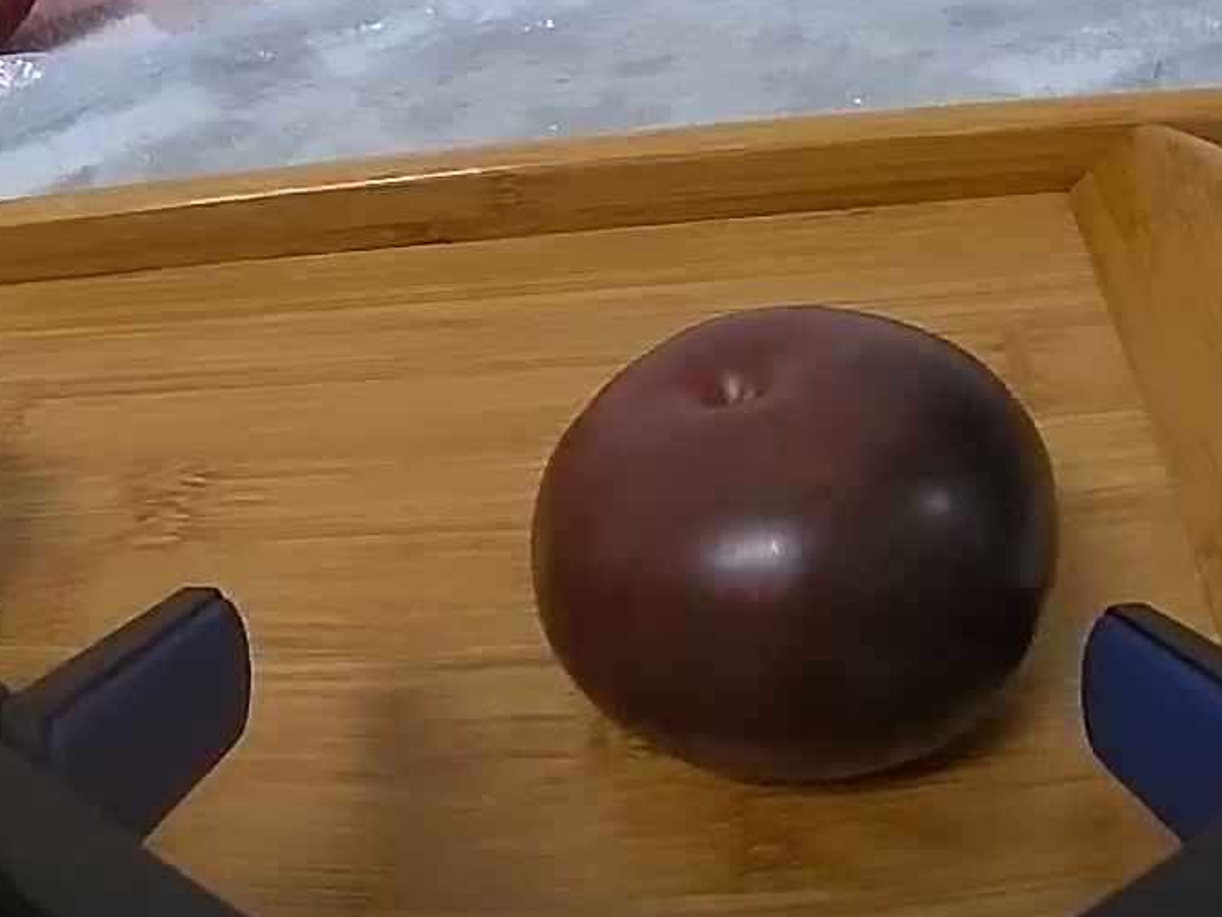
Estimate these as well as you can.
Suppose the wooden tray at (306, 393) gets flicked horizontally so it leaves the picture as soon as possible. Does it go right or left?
left

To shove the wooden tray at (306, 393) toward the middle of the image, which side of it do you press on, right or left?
left

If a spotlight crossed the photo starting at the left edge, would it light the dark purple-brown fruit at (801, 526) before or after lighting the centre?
after

